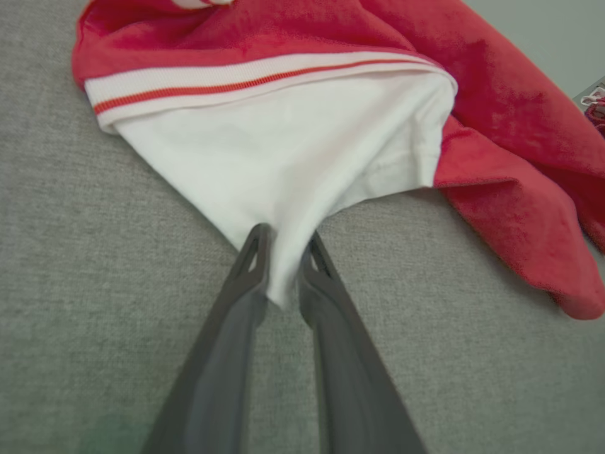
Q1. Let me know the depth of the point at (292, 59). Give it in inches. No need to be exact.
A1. It's 5 in away.

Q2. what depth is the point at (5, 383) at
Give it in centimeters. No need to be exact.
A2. The depth is 7 cm.

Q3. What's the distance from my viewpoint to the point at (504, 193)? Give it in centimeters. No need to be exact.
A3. Maybe 15 cm.

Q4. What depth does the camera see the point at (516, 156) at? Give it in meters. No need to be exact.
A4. The camera is 0.18 m from the point at (516, 156).

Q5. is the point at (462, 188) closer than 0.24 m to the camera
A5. yes

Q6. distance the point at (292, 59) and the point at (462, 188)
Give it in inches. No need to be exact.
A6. 4 in or so.

